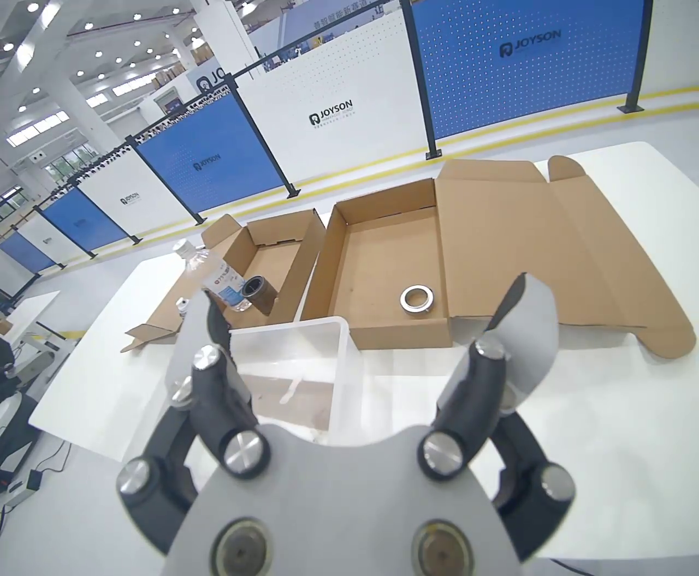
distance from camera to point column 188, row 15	2.81 m
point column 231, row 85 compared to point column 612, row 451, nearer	point column 612, row 451
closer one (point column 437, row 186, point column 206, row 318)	point column 206, row 318
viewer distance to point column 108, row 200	3.49 m
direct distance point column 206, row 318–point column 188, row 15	4.55 m
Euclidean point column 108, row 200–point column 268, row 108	3.01 m
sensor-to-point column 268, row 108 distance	2.23 m
